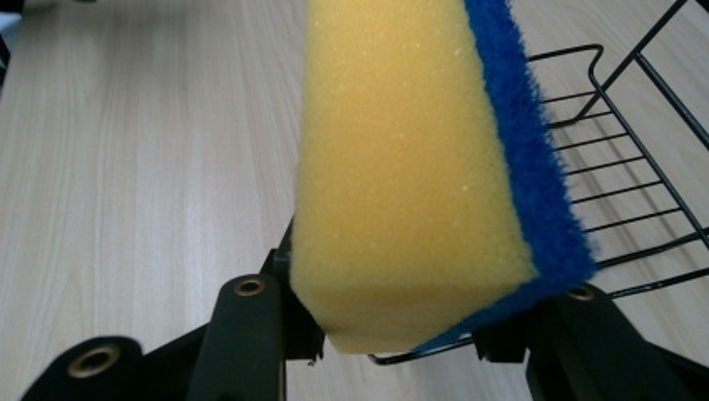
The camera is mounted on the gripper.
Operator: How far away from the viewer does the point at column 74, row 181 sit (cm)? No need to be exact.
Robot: The camera is 25 centimetres from the point at column 74, row 181.
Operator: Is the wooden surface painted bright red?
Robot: No, it's a pale wood colour with a visible grain.
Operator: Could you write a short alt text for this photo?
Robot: Gripper holding a yellow and blue sponge
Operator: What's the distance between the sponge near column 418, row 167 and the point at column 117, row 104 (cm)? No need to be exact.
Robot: It's about 31 centimetres.
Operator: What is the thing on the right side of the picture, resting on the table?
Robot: It's a black wire rack or basket.
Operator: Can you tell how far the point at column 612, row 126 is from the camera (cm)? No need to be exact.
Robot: 27 centimetres or so.
